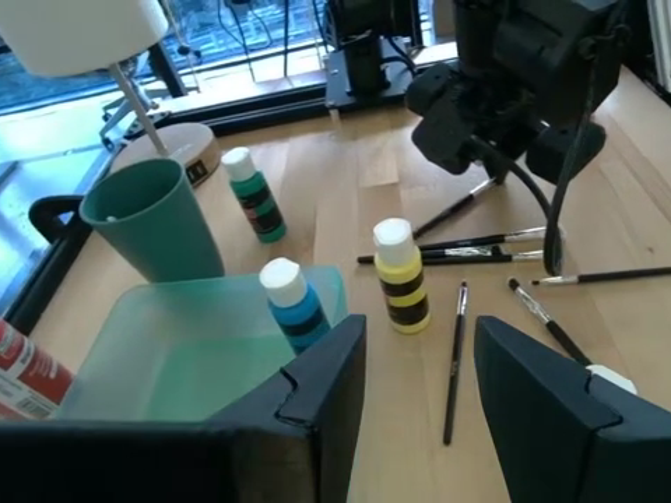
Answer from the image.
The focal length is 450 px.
<question>If this picture were rotated 180 degrees, would the yellow bottle @ (396, 260) end up to the right or left of the teal cup @ (151, 217)?</question>
<answer>left</answer>
<question>Reading across the image the way English is read, which one comes later, the teal cup @ (151, 217) or the yellow bottle @ (396, 260)?</question>
<answer>the yellow bottle</answer>
